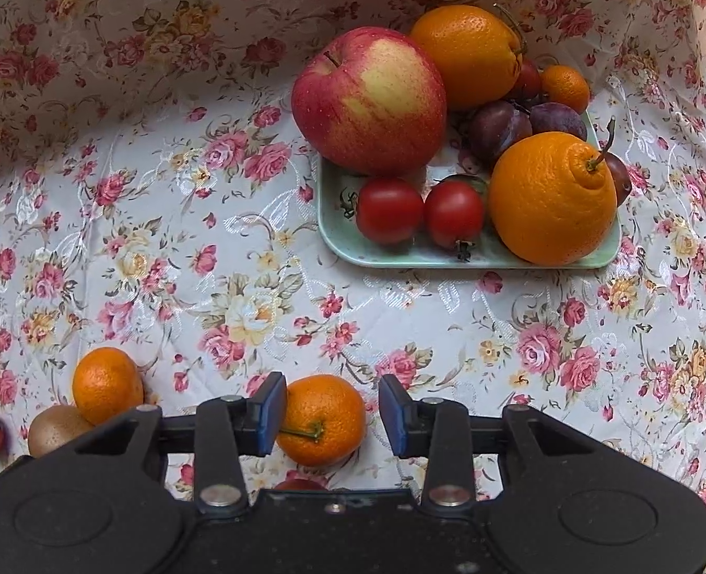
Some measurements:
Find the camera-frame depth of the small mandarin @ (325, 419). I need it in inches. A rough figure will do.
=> Roughly 6 in.
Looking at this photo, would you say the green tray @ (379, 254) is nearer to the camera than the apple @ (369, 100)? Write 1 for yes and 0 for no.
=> 0
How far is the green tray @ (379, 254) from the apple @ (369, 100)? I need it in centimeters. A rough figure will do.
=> Roughly 8 cm.
